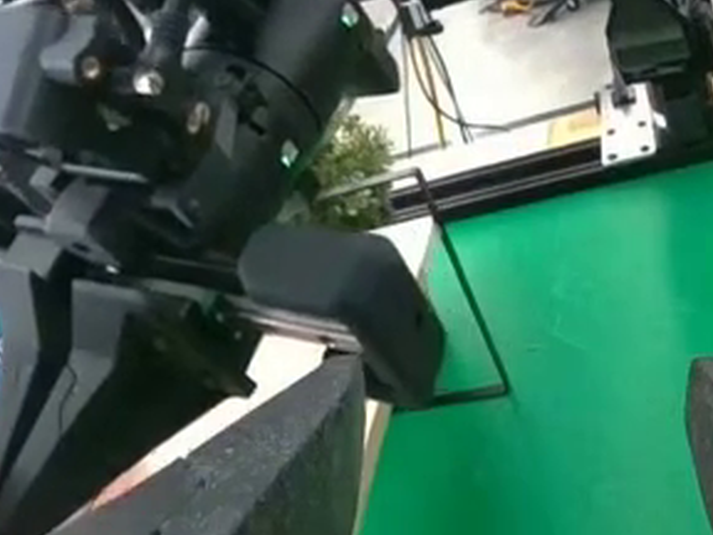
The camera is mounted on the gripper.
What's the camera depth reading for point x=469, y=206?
Roughly 0.776 m.
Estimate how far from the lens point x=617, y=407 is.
Roughly 0.494 m.
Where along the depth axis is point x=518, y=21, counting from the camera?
Roughly 3.958 m.
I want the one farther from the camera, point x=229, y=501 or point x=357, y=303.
Point x=357, y=303.
